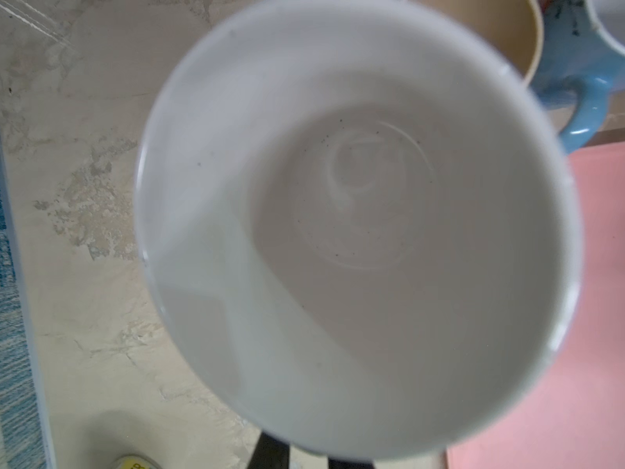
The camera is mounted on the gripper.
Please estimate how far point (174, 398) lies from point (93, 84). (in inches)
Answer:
approx 12.5 inches
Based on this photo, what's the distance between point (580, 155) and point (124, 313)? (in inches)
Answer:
Close to 17.8 inches.
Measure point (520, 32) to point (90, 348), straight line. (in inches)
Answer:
Straight line: 17.6 inches.
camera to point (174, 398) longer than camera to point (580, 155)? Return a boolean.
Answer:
true
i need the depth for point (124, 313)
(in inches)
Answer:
The depth is 11.0 inches.
